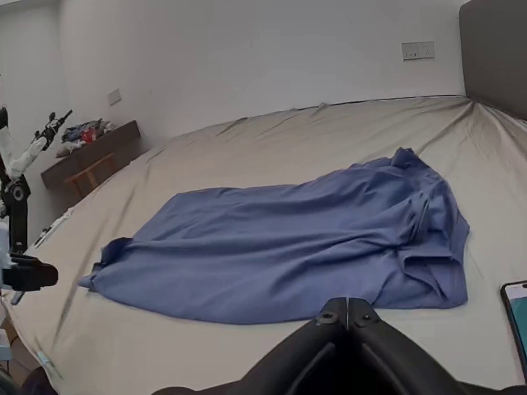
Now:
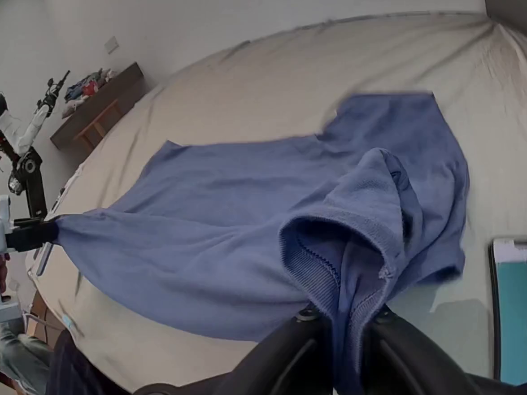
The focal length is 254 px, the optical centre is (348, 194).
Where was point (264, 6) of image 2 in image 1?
[264, 84]
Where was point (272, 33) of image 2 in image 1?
[268, 111]
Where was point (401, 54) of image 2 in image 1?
[394, 134]
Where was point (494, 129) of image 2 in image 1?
[487, 194]
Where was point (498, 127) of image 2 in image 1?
[490, 192]
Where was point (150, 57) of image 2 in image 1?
[150, 118]
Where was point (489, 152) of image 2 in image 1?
[485, 213]
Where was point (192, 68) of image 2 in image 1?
[189, 136]
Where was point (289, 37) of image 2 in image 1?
[285, 117]
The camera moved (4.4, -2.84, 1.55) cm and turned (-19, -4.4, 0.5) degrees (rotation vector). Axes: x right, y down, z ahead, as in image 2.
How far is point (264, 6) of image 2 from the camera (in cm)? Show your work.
Match in image 1: (264, 84)
Lens distortion: too large to triangulate
Depth ≈ 104.3 cm
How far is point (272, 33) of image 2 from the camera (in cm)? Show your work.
Match in image 1: (268, 111)
Lens distortion: too large to triangulate
Depth ≈ 116.4 cm
